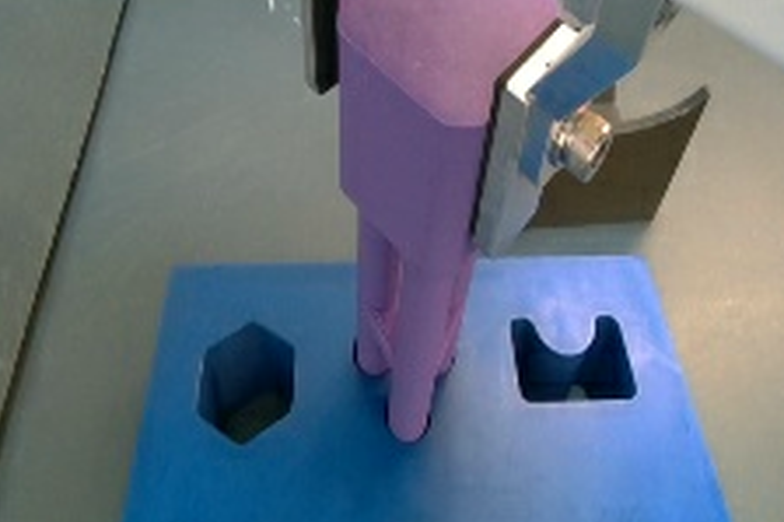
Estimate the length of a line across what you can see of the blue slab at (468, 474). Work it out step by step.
Physical span ≈ 22.2 cm
Edges: (134, 474), (712, 474)
Span in the image = 712 - 134 = 578 px
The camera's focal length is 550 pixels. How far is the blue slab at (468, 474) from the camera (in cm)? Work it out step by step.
Distance from the camera = focal length * physical span / span in the image = 550 * 22.2 / 578 = 21.1 cm
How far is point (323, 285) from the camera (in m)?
0.249
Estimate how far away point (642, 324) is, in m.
0.243
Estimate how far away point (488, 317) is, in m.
0.243
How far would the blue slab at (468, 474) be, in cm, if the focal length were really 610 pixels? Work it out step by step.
Distance from the camera = focal length * physical span / span in the image = 610 * 22.2 / 578 = 23.4 cm
